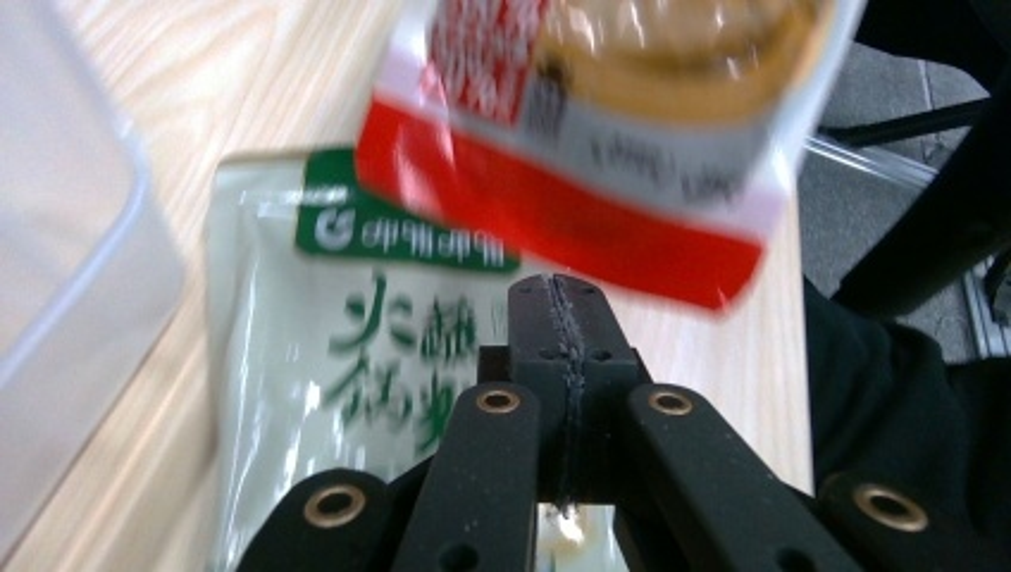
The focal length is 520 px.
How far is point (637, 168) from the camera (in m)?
0.11
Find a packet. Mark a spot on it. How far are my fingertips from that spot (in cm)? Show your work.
Where the fingertips would meet: at (552, 315), depth ≈ 11.2 cm
Packet: at (571, 132), depth ≈ 11.5 cm
Forward = object depth − fingertip depth = 11.5 − 11.2 = 0.3 cm
Right of the fingertips ≈ 0.4 cm
Down from the fingertips ≈ -4.1 cm
Total distance = √(forward² + right² + down²) = √(0.3² + 0.4² + (-4.1)²) = 4.1 cm
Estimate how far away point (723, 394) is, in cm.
16.8
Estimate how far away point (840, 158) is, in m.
1.23
